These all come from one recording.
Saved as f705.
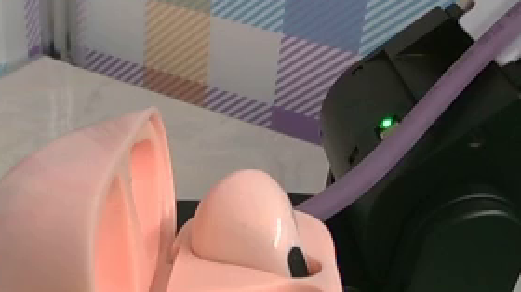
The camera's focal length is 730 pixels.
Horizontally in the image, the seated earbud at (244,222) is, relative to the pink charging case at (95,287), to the right.
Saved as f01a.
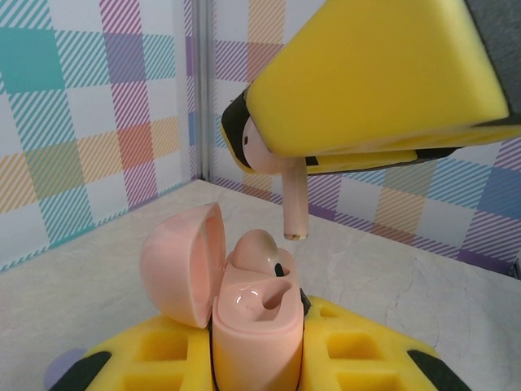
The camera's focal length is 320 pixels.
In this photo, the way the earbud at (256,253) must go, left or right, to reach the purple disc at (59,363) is left.
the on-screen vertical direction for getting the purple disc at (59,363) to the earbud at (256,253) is up
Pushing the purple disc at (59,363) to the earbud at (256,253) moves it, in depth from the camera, closer
